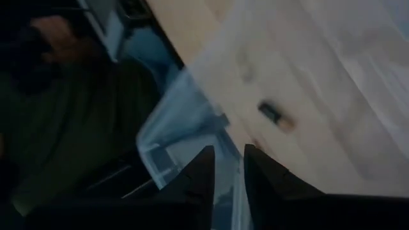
Operator: Camera distance of the dark battery seen at (275, 115)?
Robot: The camera is separated from the dark battery seen at (275, 115) by 26.4 cm.
Operator: How much do the fingers need to go left or right to get in line with the dark battery seen at (275, 115)?
Robot: The arm's lateral step to align the jaws with the dark battery seen at (275, 115) is 7.7 cm right.
